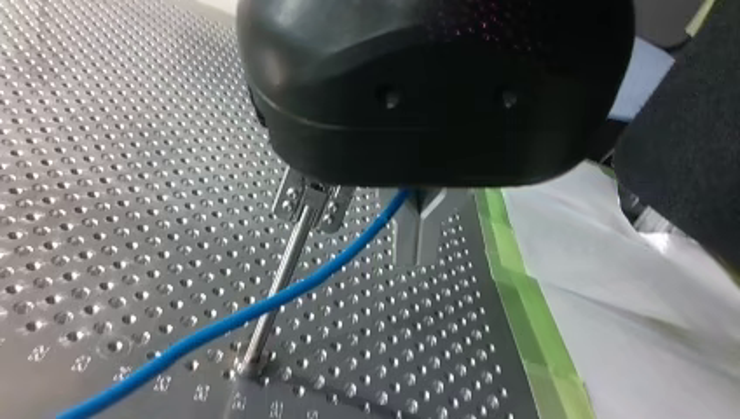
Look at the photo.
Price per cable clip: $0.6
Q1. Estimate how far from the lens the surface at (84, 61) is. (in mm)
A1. 514

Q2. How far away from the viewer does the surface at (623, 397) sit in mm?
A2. 412

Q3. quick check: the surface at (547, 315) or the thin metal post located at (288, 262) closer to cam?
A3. thin metal post located at (288, 262)

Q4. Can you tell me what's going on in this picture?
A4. A dark, rounded piece of equipment hangs over a metal board full of holes, with a blue cable and a thin metal rod in front of it and green tape along the board's edge.

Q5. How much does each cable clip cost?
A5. Each cable clip costs $0.6.

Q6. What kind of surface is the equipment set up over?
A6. A grey metal board with rows of holes

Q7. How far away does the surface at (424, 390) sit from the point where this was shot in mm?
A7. 336

